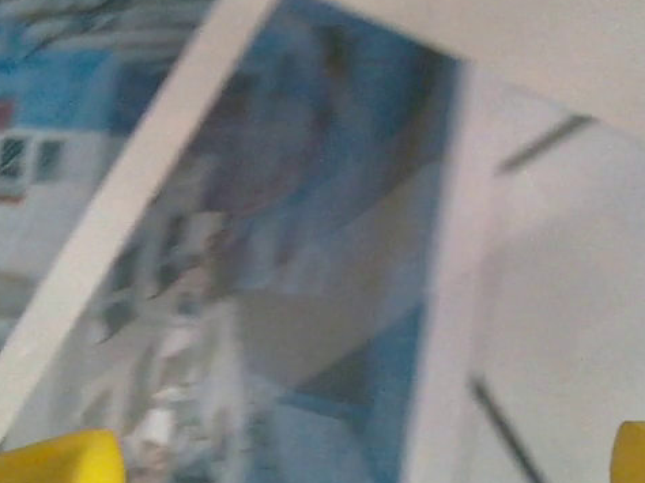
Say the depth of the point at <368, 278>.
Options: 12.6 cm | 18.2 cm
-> 18.2 cm
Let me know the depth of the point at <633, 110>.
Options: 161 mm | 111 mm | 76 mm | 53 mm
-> 161 mm
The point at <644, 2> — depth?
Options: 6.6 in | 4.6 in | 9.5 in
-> 6.6 in
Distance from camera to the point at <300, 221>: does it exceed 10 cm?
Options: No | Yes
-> Yes
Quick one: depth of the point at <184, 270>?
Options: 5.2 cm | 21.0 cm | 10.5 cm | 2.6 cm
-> 21.0 cm
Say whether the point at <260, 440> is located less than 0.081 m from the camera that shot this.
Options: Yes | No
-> No
